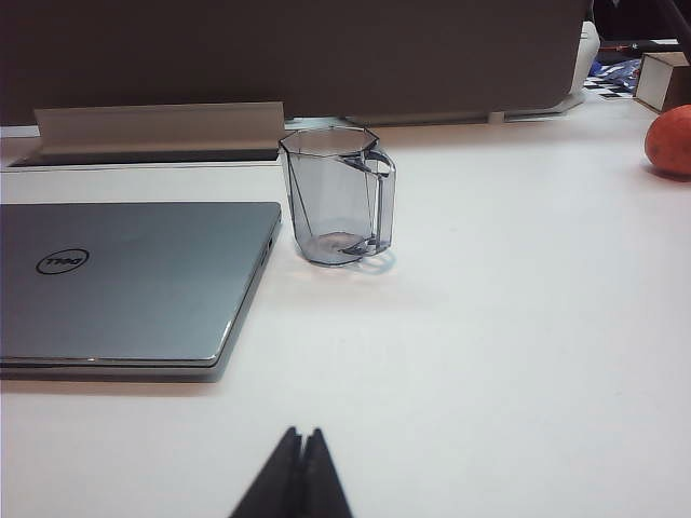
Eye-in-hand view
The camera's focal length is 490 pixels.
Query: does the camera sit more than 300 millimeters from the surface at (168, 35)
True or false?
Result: true
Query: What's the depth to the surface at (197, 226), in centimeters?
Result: The surface at (197, 226) sits about 45.4 centimeters away.
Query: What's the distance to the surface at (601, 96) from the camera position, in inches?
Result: It's 33.9 inches away.
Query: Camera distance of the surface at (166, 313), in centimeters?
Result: Approximately 34.3 centimeters.
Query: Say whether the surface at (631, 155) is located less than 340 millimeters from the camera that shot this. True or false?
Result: false
